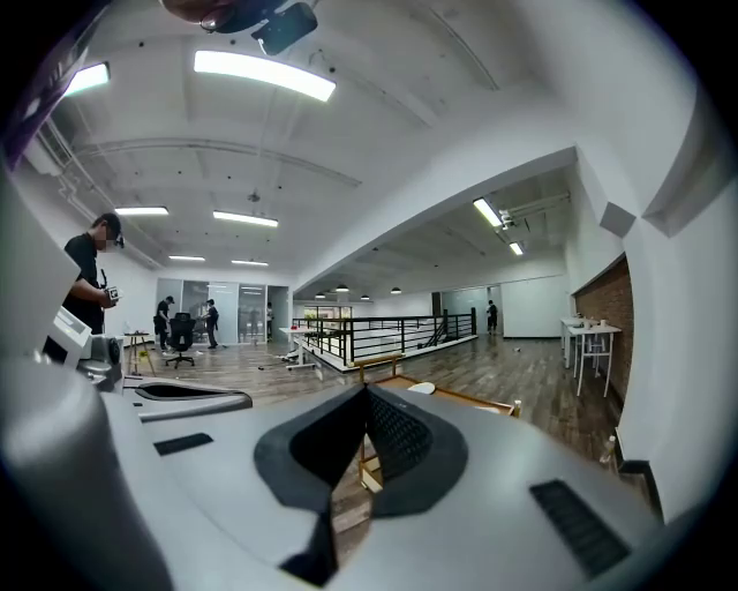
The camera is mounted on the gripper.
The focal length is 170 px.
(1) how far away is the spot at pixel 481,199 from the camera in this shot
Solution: 2.29 m
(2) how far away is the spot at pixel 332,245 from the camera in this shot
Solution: 3.69 m
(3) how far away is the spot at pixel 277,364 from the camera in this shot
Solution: 3.46 m
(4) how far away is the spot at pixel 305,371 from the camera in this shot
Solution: 3.08 m
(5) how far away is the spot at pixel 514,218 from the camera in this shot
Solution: 2.53 m
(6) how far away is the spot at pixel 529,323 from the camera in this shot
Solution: 4.24 m
